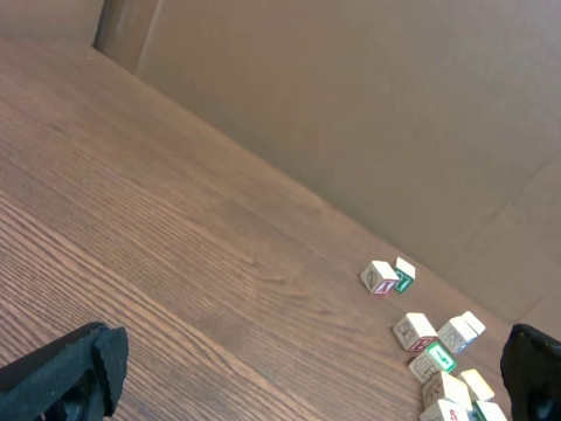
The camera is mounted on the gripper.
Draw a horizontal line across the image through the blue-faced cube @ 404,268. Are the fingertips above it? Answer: No.
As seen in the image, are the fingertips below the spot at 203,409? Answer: No.
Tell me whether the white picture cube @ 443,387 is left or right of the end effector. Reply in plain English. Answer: Hmm, right.
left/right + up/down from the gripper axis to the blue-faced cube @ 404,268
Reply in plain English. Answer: In the end effector's frame, pointing the fingers straight at the blue-faced cube @ 404,268 calls for a shift of 0.140 m right and 0.219 m down.
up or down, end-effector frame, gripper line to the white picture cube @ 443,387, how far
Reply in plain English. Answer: Around 0.226 m down, I think.
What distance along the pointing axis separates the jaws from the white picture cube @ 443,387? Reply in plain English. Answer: That'd be 0.170 m.
